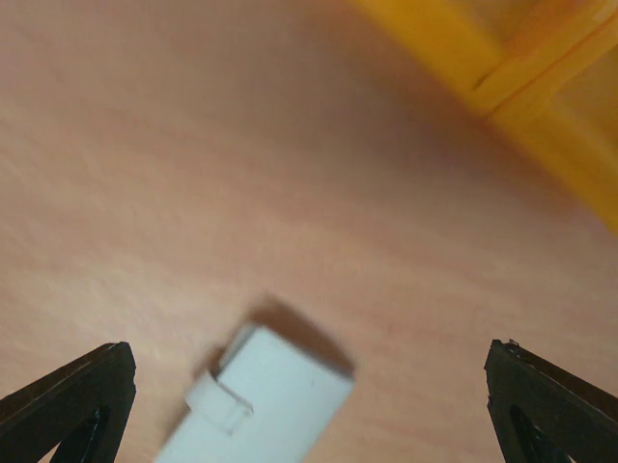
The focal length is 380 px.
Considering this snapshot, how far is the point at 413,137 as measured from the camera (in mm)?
231

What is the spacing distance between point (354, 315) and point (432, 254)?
0.204 ft

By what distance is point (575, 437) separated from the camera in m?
0.064

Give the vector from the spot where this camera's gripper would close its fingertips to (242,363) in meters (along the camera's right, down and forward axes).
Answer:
(-0.036, 0.041, 0.116)

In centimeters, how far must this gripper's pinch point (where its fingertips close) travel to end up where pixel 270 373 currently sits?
12.8

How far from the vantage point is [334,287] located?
0.770 feet

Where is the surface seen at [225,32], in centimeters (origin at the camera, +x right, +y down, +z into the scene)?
(-4.6, -11.2, 21.5)

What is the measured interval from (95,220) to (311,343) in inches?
5.80

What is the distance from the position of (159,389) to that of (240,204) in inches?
4.82

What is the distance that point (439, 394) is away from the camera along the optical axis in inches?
9.78

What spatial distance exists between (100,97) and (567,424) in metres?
0.242

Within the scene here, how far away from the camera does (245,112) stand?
0.220 metres

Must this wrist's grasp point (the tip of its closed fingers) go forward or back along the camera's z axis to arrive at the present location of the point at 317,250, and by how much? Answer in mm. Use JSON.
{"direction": "forward", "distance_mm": 136}

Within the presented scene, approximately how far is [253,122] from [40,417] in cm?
18.3

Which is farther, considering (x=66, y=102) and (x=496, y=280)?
(x=496, y=280)

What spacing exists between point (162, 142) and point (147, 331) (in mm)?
112

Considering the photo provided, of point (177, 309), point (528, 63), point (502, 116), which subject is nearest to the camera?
point (528, 63)

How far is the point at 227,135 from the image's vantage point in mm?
220

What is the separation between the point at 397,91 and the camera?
22.8 cm

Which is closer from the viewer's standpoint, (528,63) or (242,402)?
(528,63)

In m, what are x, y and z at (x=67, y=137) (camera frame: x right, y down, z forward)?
(-0.134, -0.051, 0.211)

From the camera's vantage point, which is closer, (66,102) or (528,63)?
(528,63)

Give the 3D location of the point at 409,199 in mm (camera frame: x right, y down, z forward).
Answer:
(64, -18, 235)

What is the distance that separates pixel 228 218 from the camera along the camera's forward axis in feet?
0.735

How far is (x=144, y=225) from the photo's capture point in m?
0.219

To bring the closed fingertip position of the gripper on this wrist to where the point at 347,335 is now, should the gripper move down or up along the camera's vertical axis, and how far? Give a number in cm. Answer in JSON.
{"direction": "down", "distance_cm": 3.3}

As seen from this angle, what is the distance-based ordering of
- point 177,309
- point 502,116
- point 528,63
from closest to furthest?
point 528,63, point 502,116, point 177,309
